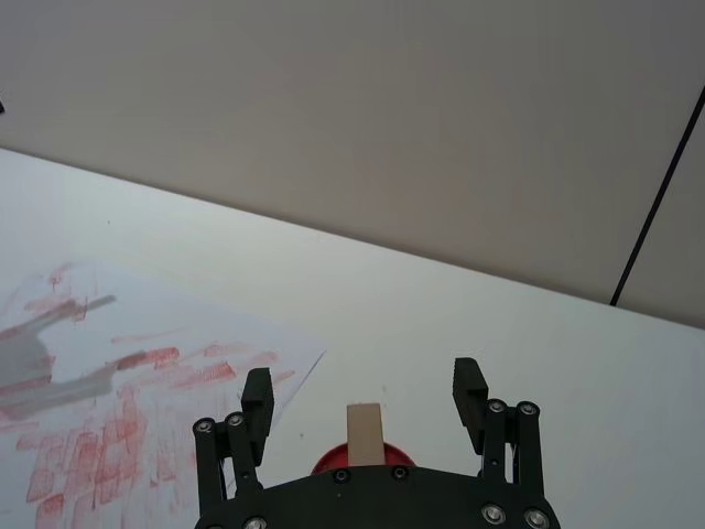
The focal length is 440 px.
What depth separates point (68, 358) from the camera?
0.31 m

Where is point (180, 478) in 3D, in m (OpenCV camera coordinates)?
(-0.097, 0.121, 0.244)

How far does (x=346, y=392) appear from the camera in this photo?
0.30 metres

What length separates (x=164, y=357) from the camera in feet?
1.05

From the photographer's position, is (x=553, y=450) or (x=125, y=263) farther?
(x=125, y=263)

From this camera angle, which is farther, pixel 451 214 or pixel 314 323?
pixel 451 214

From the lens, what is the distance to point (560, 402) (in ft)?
0.97

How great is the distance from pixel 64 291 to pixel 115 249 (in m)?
0.07

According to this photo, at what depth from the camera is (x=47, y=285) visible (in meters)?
0.39

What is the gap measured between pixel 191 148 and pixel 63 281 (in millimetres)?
199

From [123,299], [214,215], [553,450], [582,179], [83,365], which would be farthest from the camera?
[214,215]

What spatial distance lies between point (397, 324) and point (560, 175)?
173mm

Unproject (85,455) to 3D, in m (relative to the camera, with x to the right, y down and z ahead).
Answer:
(-0.156, 0.112, 0.253)

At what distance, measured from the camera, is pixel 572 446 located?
0.27 meters

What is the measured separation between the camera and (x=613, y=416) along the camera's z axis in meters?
0.29

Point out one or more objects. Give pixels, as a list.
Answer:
- small tan wooden stamp (366, 431)

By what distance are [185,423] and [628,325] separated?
34.2cm

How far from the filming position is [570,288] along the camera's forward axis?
0.38 meters
